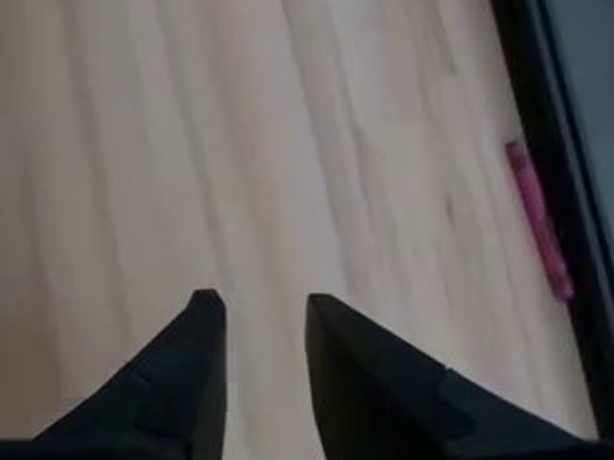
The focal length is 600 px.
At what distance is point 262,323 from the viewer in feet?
0.743

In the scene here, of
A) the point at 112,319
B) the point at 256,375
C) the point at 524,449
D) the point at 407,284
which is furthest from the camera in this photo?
the point at 407,284

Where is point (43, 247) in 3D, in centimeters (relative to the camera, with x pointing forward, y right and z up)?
(18.3, -8.5, -0.6)

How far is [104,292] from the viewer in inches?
7.61

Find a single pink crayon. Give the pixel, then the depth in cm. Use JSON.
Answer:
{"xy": [540, 221], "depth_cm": 31.9}

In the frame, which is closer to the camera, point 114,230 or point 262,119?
point 114,230

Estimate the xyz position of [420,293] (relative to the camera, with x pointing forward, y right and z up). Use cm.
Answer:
(27.3, 4.7, -2.8)

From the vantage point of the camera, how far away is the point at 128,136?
8.08 inches

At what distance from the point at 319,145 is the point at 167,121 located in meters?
0.068

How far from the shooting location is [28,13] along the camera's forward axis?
0.190 meters

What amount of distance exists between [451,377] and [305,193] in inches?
6.76

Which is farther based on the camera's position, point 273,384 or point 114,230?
point 273,384

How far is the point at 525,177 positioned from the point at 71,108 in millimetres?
224

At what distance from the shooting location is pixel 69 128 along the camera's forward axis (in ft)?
0.635

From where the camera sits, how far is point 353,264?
255 millimetres

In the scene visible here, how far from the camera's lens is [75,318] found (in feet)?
0.612

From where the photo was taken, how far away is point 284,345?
0.756ft

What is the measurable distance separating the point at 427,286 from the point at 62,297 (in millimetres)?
159
